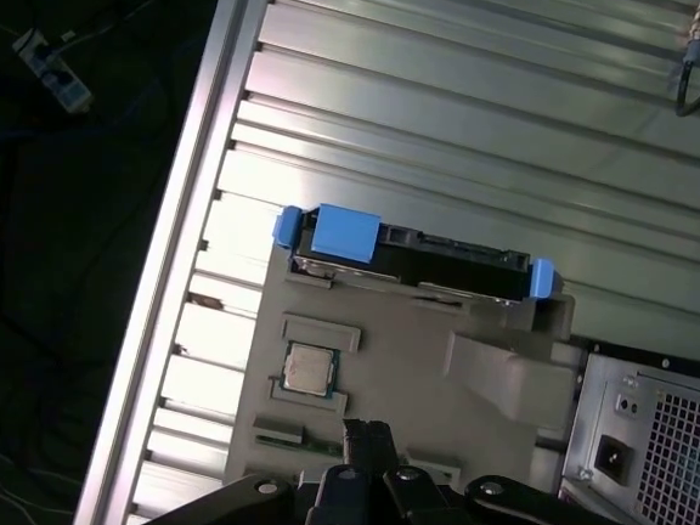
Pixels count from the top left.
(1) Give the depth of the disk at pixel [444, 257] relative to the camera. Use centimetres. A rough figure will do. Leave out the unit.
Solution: 21
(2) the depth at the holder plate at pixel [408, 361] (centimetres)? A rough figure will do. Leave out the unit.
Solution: 35
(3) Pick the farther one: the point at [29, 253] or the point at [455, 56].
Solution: point at [29, 253]
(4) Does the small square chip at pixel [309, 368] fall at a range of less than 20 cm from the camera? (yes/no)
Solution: No
